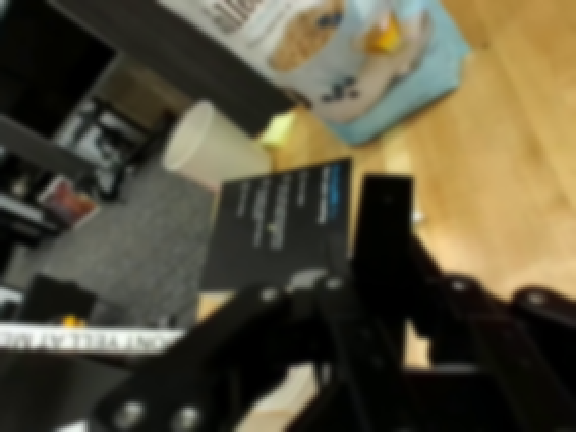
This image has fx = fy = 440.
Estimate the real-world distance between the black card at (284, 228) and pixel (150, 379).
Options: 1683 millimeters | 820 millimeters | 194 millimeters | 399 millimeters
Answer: 399 millimeters
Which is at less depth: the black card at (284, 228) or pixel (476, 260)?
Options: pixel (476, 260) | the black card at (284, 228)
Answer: pixel (476, 260)
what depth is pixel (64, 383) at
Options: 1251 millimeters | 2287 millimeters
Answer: 2287 millimeters
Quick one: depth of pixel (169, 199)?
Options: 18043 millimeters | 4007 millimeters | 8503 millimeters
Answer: 4007 millimeters
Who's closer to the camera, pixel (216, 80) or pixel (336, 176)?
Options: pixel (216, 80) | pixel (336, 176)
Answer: pixel (336, 176)
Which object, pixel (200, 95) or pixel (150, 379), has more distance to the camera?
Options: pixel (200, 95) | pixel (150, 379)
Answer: pixel (200, 95)
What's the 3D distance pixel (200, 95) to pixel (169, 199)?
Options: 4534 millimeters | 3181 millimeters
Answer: 3181 millimeters
